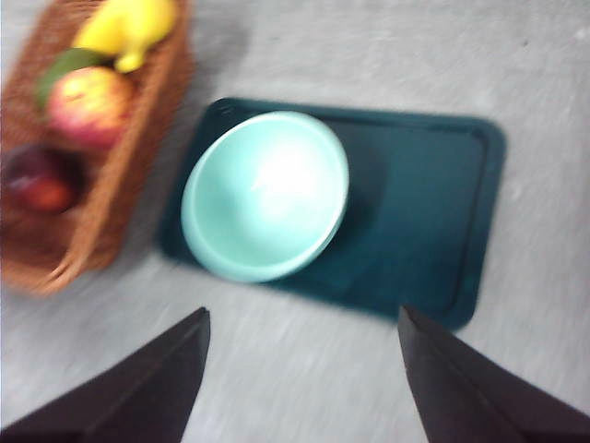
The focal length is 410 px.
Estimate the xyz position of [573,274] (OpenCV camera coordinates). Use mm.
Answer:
(175, 35, 270)

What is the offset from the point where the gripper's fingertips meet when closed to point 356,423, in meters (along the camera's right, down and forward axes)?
(0.035, 0.107, 0.158)

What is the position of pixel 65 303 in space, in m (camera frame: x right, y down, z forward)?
(-0.218, 0.077, 0.386)

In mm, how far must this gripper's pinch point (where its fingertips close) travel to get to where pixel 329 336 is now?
190

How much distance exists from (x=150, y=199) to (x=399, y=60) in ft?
0.850

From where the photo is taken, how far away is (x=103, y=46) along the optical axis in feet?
1.292

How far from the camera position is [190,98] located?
0.421 metres

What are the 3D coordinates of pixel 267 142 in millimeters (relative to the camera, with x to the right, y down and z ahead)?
(-27, -61, 326)

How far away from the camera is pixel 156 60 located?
361 millimetres

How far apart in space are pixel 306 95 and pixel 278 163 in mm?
81

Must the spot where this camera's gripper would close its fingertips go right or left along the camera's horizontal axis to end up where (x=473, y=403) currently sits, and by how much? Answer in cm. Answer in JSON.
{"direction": "right", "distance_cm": 3.1}

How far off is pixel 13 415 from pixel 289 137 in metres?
0.343

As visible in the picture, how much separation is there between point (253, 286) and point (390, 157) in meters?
0.151

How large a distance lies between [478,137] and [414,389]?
252mm

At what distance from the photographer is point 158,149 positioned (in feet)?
1.352

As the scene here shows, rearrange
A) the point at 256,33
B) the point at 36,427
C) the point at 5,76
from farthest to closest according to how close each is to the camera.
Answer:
the point at 5,76 > the point at 256,33 > the point at 36,427

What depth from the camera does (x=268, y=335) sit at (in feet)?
1.044

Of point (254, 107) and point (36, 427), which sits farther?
point (254, 107)

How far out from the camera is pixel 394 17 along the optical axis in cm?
37.7

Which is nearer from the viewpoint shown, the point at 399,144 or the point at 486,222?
the point at 486,222

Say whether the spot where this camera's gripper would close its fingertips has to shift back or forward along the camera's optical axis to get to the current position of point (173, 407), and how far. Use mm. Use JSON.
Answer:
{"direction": "back", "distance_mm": 26}

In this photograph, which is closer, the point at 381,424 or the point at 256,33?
the point at 381,424

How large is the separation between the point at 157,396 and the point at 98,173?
0.376m

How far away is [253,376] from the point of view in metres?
0.312

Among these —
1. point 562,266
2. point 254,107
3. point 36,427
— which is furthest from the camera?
point 254,107

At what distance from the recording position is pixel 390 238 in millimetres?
310

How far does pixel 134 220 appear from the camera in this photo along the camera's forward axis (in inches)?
15.48
